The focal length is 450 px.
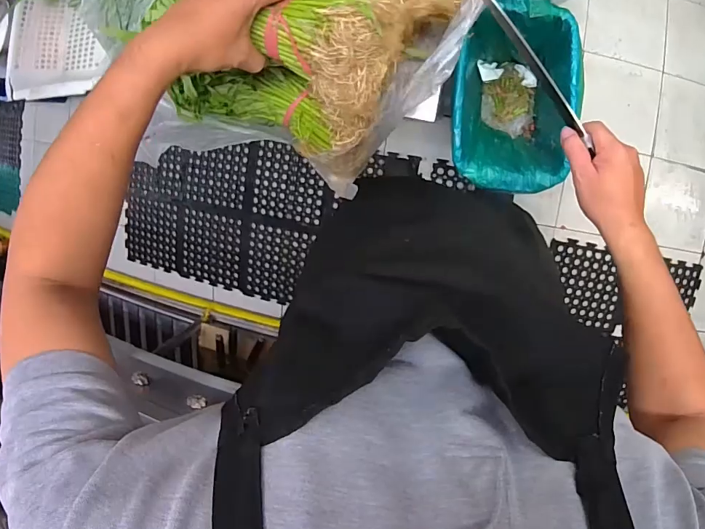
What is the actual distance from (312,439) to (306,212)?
4.467ft

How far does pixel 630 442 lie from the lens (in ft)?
0.76

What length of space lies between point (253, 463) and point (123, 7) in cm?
52.4

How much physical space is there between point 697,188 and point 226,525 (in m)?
1.66

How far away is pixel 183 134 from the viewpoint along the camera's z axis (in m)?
0.53

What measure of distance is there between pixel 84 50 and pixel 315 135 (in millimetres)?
571

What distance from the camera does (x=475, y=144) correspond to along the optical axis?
1.03m

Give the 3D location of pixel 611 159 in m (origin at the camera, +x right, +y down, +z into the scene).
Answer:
(0.283, -0.111, 0.421)

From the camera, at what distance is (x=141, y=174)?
66.31 inches

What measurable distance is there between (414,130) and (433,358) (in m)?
1.26

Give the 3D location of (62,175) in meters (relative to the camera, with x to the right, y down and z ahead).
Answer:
(-0.238, -0.063, 0.303)

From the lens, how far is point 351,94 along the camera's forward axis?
40.7 centimetres

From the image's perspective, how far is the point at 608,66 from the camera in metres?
1.21

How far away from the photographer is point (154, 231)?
1734mm

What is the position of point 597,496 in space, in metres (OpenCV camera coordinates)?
(0.125, 0.131, 0.192)

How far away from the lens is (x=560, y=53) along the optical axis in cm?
86.5

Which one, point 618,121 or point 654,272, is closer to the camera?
point 654,272

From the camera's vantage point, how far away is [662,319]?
381 mm

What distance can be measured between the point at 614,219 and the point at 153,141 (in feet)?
1.84
